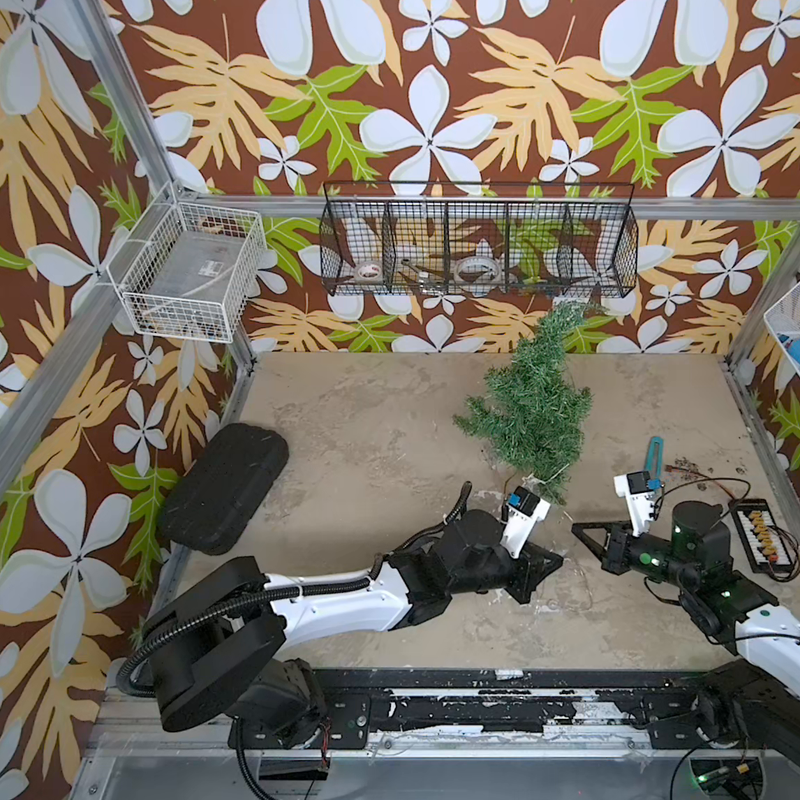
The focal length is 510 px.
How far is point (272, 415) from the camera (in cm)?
112.9
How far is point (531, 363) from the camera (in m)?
0.726
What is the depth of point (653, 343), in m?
1.253
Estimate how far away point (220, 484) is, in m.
0.954
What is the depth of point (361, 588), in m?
0.549
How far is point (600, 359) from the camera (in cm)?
124.0
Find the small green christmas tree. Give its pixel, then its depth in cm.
(531, 412), 79.0 cm
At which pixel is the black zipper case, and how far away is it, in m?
(230, 474), 0.956 m
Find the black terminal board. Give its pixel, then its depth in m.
(761, 536), 0.928 m
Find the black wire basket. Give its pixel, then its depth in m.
(464, 238), 0.987 m
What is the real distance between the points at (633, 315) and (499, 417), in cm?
53.3
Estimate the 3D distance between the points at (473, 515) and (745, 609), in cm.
33.8
